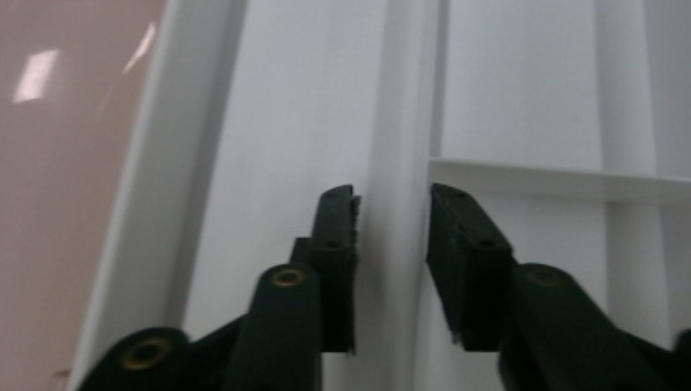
Query: i need the depth for point (x=619, y=284)
Result: I'd estimate 153 mm.
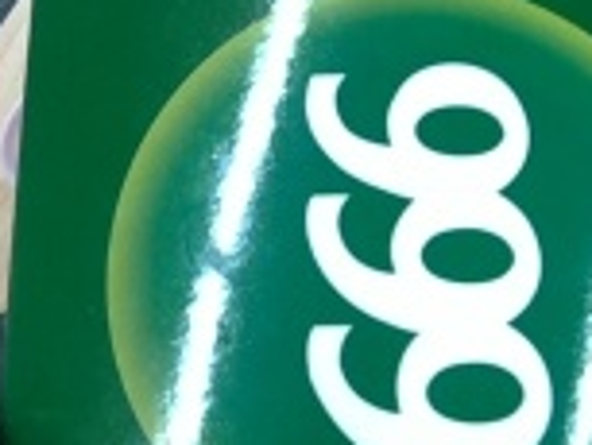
Query: i need the depth for point (x=586, y=361)
Result: I'd estimate 74 mm.
